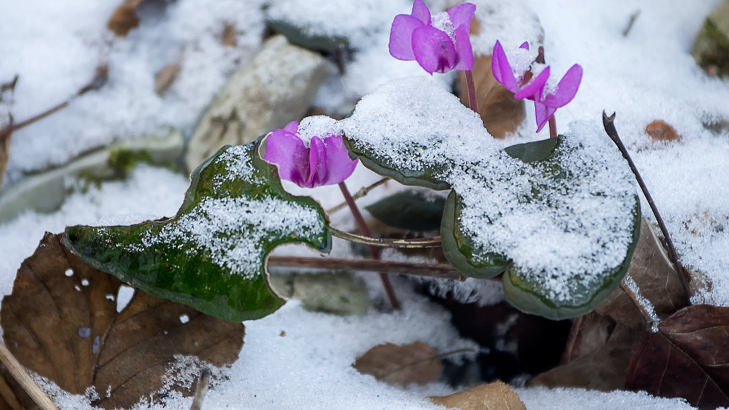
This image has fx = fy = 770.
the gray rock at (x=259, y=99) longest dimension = 6 centimeters.
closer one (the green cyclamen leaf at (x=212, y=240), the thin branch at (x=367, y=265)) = The green cyclamen leaf.
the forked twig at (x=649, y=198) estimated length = 5 centimeters.
